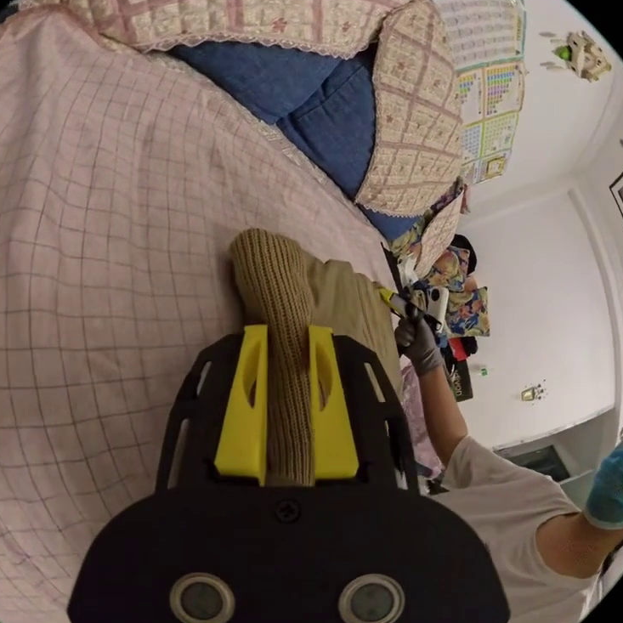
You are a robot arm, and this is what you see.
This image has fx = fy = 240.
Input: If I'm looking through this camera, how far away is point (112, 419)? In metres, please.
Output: 0.112 m, roughly.
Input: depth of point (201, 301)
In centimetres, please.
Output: I'd say 20.4 cm.
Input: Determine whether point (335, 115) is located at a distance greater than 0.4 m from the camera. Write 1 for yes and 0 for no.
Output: 1
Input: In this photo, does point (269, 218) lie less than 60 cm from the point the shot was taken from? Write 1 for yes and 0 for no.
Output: 1
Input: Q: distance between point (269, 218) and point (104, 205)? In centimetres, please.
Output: I'd say 23.9 cm.
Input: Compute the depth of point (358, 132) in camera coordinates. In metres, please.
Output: The depth is 0.629 m.
